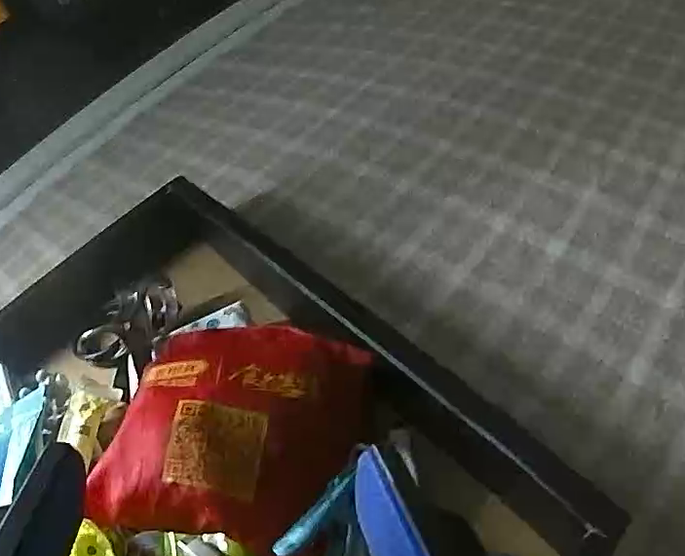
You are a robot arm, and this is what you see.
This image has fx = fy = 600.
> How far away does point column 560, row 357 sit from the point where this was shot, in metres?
0.29 m
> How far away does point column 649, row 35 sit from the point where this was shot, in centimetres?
49 cm
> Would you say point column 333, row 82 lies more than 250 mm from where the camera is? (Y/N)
Y
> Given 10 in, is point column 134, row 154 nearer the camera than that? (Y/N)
N
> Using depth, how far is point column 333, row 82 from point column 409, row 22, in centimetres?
14 cm
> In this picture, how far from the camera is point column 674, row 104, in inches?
16 in
